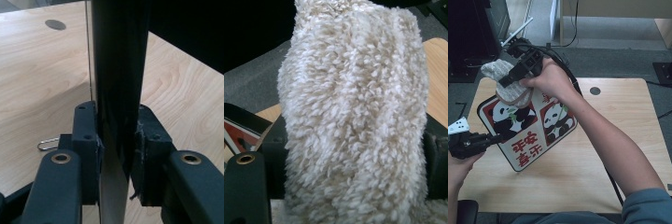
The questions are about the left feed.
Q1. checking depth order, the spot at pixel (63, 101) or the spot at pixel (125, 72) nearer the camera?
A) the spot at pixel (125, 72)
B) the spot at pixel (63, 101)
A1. A) the spot at pixel (125, 72)

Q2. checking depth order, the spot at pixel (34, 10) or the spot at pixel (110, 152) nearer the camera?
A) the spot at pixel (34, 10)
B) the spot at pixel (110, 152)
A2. B) the spot at pixel (110, 152)

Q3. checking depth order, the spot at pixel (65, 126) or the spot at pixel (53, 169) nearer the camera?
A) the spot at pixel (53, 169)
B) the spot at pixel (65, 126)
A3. A) the spot at pixel (53, 169)

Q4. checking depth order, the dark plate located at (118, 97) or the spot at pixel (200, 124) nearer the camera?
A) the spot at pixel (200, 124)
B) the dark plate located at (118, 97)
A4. B) the dark plate located at (118, 97)

